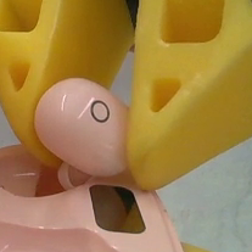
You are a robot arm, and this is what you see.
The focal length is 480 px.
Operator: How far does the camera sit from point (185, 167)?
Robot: 3.7 in
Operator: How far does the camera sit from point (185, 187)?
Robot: 20.9 in
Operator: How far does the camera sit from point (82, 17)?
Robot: 4.0 in
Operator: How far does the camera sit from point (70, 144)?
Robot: 3.3 in
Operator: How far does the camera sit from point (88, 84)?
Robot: 3.4 in
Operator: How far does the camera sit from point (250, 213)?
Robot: 20.8 in
